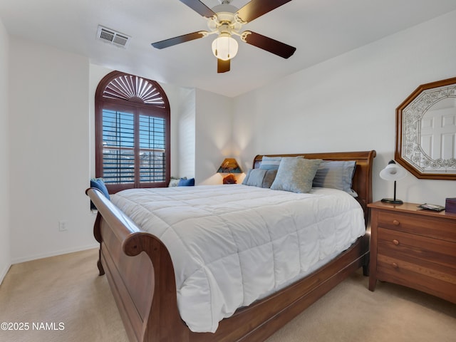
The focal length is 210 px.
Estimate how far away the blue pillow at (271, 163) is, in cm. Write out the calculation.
Edges: (260, 162), (280, 163)
True size ≈ 28.2 cm
Apparent size = √((280 - 260)² + (163 - 162)²) = 20 px
Distance from the camera = focal length × true size / apparent size = 210 × 28.2 / 20 = 296.1 cm
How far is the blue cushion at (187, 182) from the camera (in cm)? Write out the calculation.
Edges: (178, 182), (194, 182)
True size ≈ 30.0 cm
Apparent size = 194 - 178 = 16 px
Distance from the camera = focal length × true size / apparent size = 210 × 30.0 / 16 = 393.8 cm
